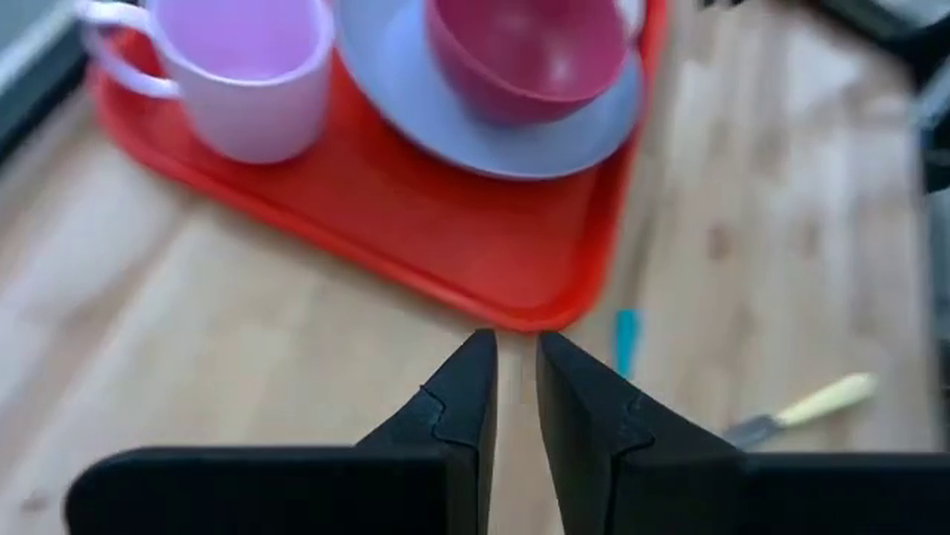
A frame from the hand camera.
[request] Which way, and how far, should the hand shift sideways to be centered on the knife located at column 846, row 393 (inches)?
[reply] Roughly 11 in to the right.
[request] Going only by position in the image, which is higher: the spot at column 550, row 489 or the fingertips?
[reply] The fingertips are higher in the image.
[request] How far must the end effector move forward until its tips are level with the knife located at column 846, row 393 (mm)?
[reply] About 238 mm, forward only.
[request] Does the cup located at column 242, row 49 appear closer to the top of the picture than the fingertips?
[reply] Yes.
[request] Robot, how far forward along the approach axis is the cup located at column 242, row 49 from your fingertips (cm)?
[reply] About 22 cm, forward only.
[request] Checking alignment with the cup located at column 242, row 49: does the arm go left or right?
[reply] For the cup located at column 242, row 49, it's left.
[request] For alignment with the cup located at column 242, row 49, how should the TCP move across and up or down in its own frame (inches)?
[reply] Move 6 in to the left and 3 in up.
